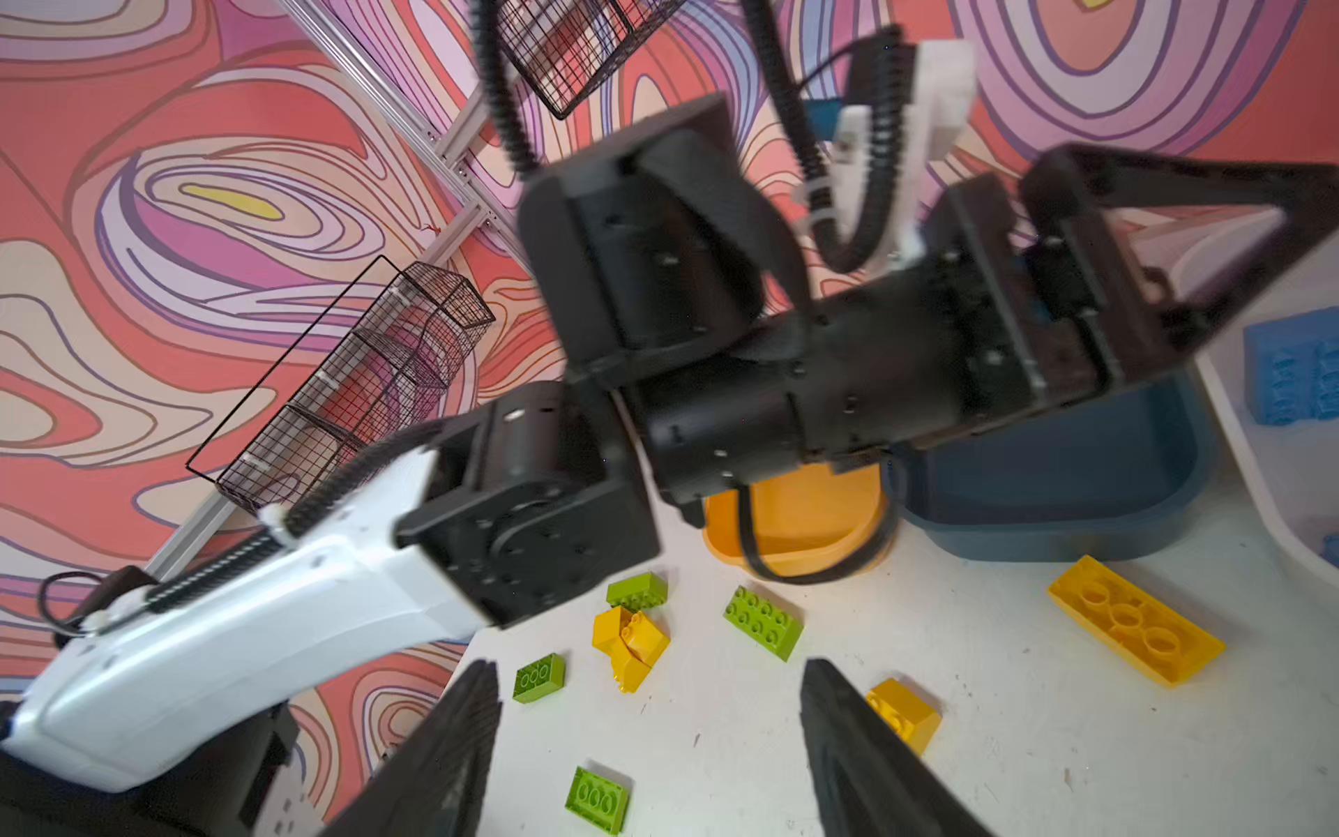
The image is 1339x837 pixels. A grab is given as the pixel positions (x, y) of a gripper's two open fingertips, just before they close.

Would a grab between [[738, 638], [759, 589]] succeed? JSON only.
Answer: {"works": true}

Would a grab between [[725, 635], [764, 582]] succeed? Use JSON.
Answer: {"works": true}

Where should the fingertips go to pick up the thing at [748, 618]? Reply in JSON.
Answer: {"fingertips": [[739, 655], [763, 579]]}

